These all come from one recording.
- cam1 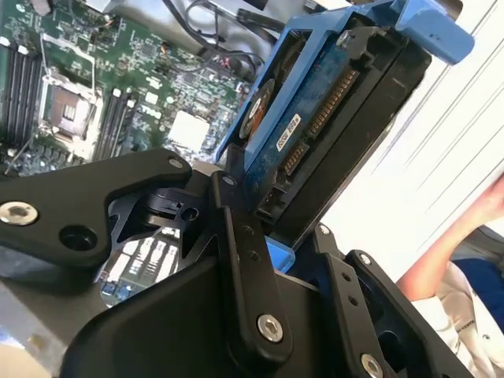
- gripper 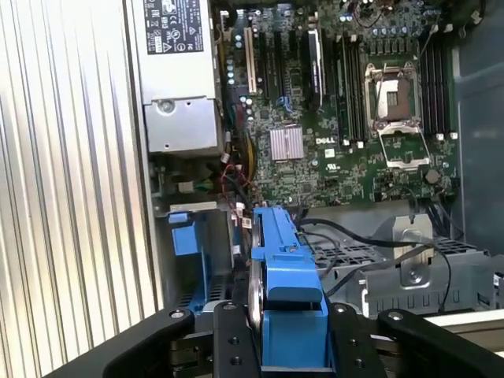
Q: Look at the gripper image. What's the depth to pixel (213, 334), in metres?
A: 0.094 m
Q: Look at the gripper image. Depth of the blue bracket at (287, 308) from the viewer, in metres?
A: 0.103 m
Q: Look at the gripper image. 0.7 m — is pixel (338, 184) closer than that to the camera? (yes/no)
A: yes
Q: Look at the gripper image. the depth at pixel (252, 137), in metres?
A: 0.445 m
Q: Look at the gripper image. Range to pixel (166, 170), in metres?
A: 0.330 m
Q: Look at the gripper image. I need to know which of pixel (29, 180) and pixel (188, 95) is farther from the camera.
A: pixel (29, 180)
